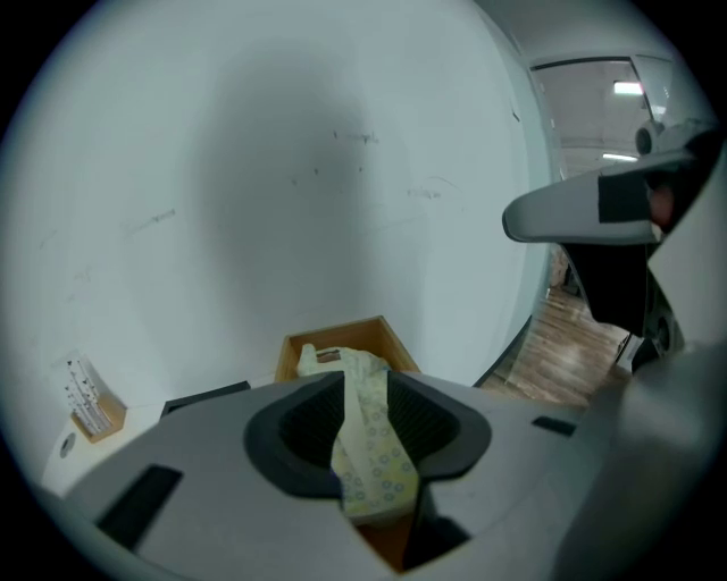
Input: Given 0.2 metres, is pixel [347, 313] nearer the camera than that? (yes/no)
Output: no
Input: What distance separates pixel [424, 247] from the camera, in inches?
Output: 11.7 inches
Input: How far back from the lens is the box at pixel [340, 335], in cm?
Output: 18.9 centimetres
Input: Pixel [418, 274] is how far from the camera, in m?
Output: 0.310 metres
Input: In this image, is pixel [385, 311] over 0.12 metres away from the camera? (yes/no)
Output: yes
